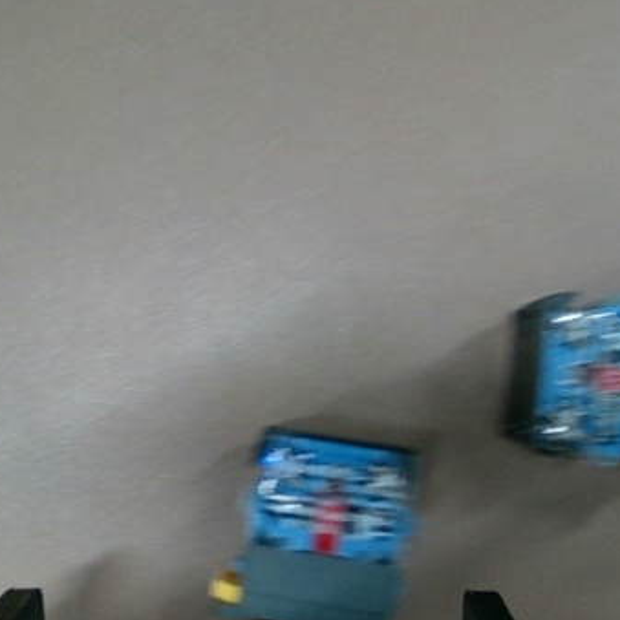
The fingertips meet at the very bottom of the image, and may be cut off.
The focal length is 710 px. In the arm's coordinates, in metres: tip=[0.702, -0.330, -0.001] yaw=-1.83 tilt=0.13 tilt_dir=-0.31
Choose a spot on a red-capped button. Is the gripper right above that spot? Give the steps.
Red-capped button: pixel (324, 558)
Where the gripper would land: (255, 606)
Error right in the picture ≈ 0.016 m
Error up in the picture ≈ 0.016 m
Picture right, in the arm's axes = (cos(yaw), sin(yaw)) = (cos(-1.83), sin(-1.83)) = (-0.256, -0.967)
Picture up, in the arm's axes = (-sin(yaw), cos(yaw)) = (0.967, -0.256)
Move = error right · picture right + error up · picture up = 0.016 · (-0.256, -0.967) + 0.016 · (0.967, -0.256) = (0.011, -0.020) m
Target = tip + move = (0.702, -0.330) + (0.011, -0.020) = (0.713, -0.350) m
Length of the move = √(0.011² + (-0.020)²) = 0.023 m
Lined up (within 0.02 m)? 0.023 ≥ 0.02, so no
